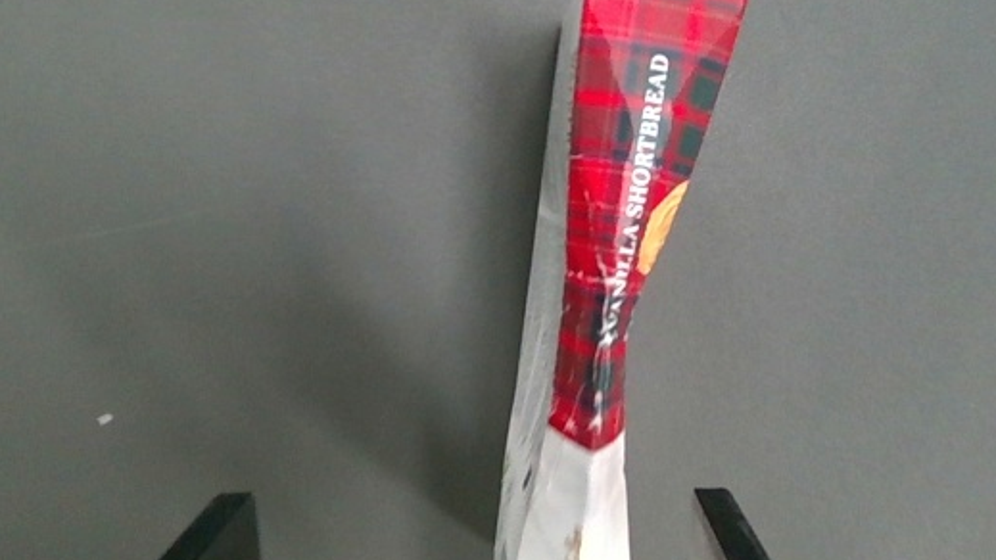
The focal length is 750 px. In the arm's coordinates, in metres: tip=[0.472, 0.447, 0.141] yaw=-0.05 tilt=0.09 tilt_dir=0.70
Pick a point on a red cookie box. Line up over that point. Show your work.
Red cookie box: pixel (624, 271)
Spot straight below the gripper: (469, 355)
Offset right in the image ~ 0.039 m
Offset up in the image ~ 0.047 m
Image right, in the arm's axes = (cos(yaw), sin(yaw)) = (cos(-0.05), sin(-0.05)) = (0.999, -0.050)
Image up, in the arm's axes = (-sin(yaw), cos(yaw)) = (0.050, 0.999)
Move = offset right * image right + offset up * image up = 0.039 * (0.999, -0.050) + 0.047 * (0.050, 0.999) = (0.041, 0.045) m
Target = tip + move = (0.472, 0.447) + (0.041, 0.045) = (0.513, 0.492) m
Length of the move = sqrt(0.041**2 + 0.045**2) = 0.061 m
Lined up to begin with (within 0.02 m)? 0.061 >= 0.02, so no
